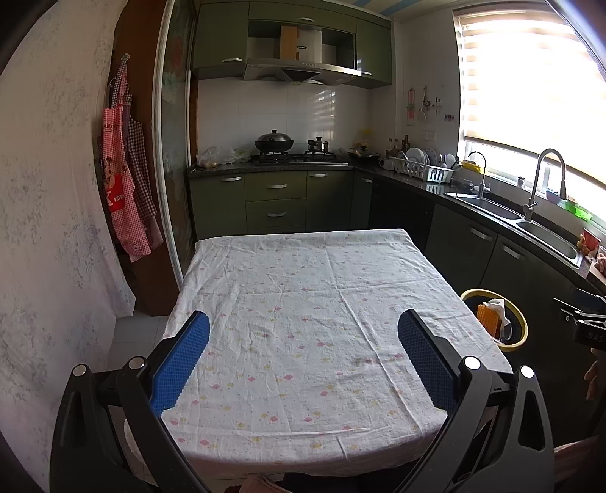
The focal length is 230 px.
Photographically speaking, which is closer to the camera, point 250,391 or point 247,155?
point 250,391

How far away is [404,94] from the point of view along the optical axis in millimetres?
1581

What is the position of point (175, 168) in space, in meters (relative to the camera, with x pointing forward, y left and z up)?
(1.177, 0.745, 0.484)

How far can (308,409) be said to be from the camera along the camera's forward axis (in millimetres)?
234

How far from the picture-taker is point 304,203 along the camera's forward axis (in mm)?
1734

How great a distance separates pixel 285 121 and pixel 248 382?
2.086 m

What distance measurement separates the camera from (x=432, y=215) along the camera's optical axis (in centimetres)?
103.2

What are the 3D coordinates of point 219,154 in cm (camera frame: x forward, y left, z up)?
(162.7, 63.3, 74.5)

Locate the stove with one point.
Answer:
(295, 153)

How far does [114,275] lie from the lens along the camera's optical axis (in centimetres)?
82.3

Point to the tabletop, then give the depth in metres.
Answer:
[303, 322], 0.372 metres

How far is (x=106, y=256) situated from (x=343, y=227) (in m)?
1.678

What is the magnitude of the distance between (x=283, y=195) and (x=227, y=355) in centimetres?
147.3

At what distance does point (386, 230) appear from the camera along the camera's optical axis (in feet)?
2.207

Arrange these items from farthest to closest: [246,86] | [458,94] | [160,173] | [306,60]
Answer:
[246,86] > [306,60] > [458,94] > [160,173]

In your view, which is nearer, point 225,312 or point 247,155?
point 225,312

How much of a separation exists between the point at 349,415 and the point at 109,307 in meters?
1.102

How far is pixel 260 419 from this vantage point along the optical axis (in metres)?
0.218

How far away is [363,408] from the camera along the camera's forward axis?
9.07 inches
